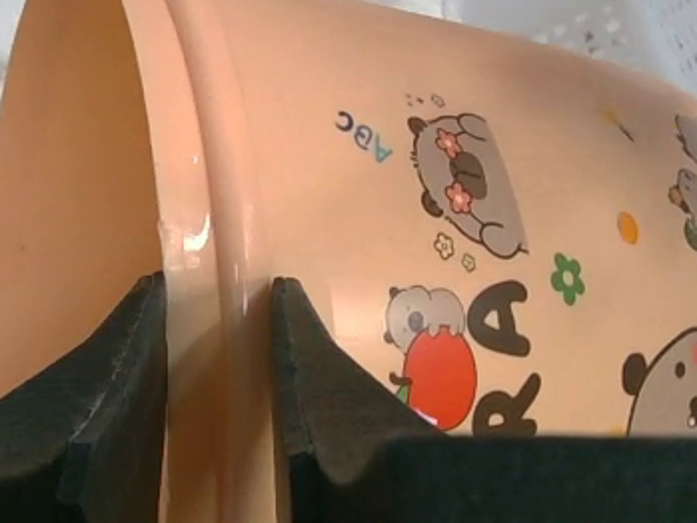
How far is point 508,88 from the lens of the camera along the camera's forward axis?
21.6 cm

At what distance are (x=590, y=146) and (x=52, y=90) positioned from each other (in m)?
0.168

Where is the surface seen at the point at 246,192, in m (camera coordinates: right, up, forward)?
(-0.019, 0.013, 0.146)

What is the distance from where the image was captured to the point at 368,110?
18.1 centimetres

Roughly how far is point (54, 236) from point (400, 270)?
151 mm

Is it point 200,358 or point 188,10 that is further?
point 188,10

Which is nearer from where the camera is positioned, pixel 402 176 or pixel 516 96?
pixel 402 176

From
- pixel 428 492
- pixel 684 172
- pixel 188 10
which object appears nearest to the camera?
pixel 428 492

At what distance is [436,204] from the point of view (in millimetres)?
180

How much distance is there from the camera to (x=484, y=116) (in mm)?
202

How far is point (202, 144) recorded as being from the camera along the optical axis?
0.148 meters

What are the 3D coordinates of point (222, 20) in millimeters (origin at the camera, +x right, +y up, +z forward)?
(-28, 54, 169)

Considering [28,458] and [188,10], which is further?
[188,10]

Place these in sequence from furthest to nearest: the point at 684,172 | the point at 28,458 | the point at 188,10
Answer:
the point at 684,172, the point at 188,10, the point at 28,458

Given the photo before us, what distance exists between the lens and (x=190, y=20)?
0.160 m

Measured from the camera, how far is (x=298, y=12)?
0.193 m

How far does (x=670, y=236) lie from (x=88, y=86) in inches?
7.01

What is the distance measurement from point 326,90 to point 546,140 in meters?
0.067

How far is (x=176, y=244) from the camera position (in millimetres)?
141

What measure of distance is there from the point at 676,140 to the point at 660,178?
2.2 centimetres

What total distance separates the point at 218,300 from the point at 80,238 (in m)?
0.138

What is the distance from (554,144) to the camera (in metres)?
0.212

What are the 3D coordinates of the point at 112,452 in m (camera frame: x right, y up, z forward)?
(-0.027, -0.022, 0.088)
